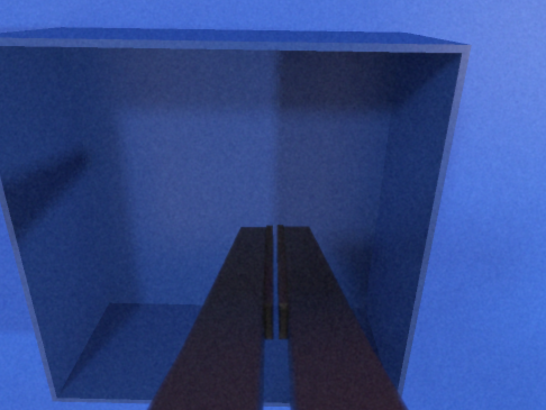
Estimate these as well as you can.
Next: depth of the point at column 502, row 357 minus depth of the point at column 90, row 328. Roughly is fine.
Answer:
5 cm
So how far is the bin at pixel column 203, row 163 from the point at column 408, row 275? Roughly is fine.
Answer:
11 cm
For the log: distance between the point at column 502, row 357 and the point at column 519, row 72? Roughly is fine.
Answer:
18 cm
Which one is deeper in the image, the point at column 408, row 275 or the bin at pixel column 203, row 163?
Answer:
The bin at pixel column 203, row 163
Can you tell how far the point at column 519, row 72 is from the camera? Roughly is fine.
Answer:
21 cm
For this image, determine the depth of the point at column 219, row 127. Roughly is fine.
Answer:
22 cm
Need depth of the point at column 11, row 48 from the camera. Roughly is fine.
Answer:
16 cm
Estimate the distance from the camera to the point at column 106, row 130. Roughly is fine.
Answer:
22 cm
